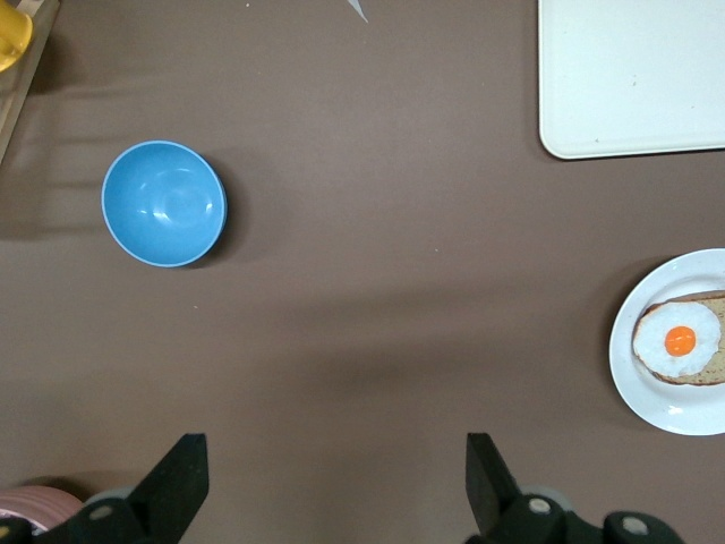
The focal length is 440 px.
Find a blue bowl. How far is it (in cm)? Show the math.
Pixel: (162, 195)
Edges: (121, 245), (206, 160)
Span in the image = sqrt((206 - 121)^2 + (245 - 160)^2) = 120 px
Real span: about 13.5 cm
Distance = focal length * real span / span in the image = 440 * 13.5 / 120 = 49.5 cm
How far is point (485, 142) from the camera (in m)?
0.499
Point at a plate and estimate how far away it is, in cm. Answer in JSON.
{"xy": [677, 408], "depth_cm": 52.2}
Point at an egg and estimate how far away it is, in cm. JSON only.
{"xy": [675, 342], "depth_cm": 51.0}
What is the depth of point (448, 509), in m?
0.573
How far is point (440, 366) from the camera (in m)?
0.542
